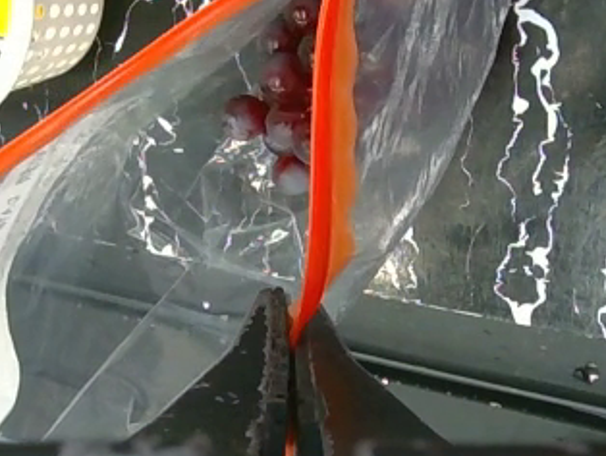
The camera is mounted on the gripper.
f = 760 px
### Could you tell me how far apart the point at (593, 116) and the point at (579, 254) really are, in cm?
6 cm

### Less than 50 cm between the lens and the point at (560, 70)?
yes

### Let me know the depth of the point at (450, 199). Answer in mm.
359 mm

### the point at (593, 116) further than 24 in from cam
no

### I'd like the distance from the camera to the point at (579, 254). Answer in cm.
34 cm

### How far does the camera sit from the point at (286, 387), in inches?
4 in

